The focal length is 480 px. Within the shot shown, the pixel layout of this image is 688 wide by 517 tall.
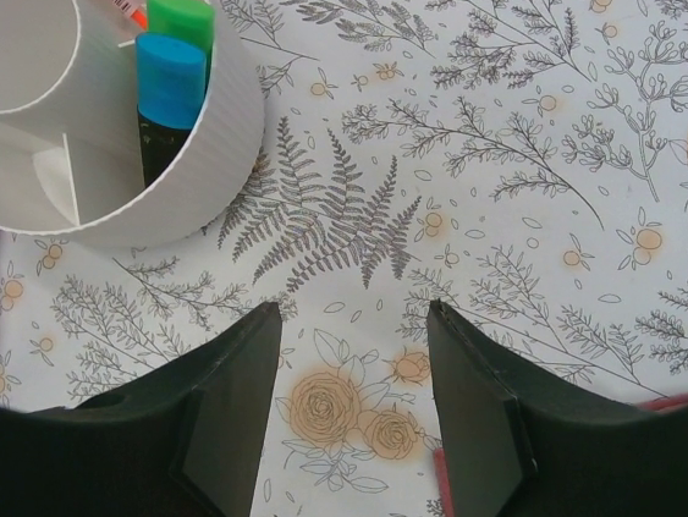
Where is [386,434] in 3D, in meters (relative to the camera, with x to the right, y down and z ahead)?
(0.024, 0.098, 0.268)

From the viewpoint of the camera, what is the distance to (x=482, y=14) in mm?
278

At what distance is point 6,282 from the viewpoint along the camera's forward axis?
12.23 inches

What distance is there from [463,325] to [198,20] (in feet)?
0.498

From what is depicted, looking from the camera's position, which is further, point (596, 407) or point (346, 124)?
point (346, 124)

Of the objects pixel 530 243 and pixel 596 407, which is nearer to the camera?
pixel 596 407

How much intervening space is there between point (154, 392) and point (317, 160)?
0.730 feet

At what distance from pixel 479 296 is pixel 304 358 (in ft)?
0.345

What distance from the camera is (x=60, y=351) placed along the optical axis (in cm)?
30.2

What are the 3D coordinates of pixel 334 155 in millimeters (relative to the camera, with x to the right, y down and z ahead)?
(-6, -61, 285)

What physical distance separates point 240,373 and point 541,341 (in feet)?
0.678

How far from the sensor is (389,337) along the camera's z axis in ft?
0.892

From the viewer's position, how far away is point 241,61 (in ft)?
0.731

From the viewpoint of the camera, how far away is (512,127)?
0.270 metres

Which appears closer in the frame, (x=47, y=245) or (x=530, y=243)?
(x=530, y=243)

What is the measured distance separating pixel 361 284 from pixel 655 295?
16.0 centimetres

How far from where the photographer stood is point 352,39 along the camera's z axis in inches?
11.35

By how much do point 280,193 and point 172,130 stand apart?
9.4 cm

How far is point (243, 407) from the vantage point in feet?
0.339

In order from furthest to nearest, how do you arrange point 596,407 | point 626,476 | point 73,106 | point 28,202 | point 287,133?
point 287,133 → point 28,202 → point 73,106 → point 596,407 → point 626,476

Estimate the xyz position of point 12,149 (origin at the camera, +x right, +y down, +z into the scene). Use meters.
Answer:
(-0.174, -0.057, 0.254)

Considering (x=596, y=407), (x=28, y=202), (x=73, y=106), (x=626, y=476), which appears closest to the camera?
(x=626, y=476)

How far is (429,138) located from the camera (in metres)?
0.277
